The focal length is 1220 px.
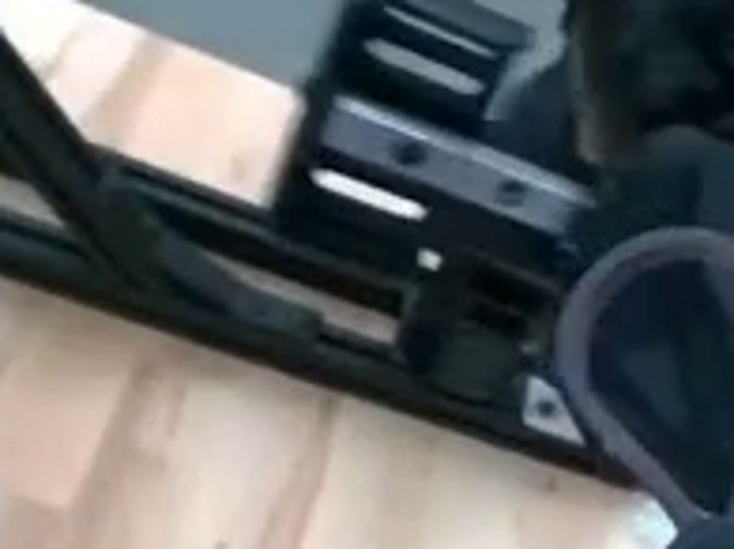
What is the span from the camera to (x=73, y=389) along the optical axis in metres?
0.517

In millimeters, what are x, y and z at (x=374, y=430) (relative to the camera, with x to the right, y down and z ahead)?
(5, 69, 548)

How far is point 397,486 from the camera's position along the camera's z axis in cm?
53.0

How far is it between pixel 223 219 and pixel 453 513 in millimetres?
168

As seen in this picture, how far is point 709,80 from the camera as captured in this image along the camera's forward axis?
0.246 m

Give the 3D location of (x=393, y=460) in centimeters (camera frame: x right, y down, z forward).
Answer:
(1.3, 8.2, 53.9)

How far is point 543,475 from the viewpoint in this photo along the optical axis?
558mm

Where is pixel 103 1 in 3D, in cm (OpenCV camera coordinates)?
(-35.7, -38.3, 185.5)

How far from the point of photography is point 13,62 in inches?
18.88

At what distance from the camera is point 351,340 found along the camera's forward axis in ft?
1.823

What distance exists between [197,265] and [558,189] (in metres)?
0.318

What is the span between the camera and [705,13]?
0.255 metres

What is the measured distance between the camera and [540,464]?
561 millimetres

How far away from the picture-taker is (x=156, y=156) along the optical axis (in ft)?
2.017

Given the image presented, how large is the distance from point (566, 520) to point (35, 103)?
0.278 m

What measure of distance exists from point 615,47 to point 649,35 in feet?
0.052
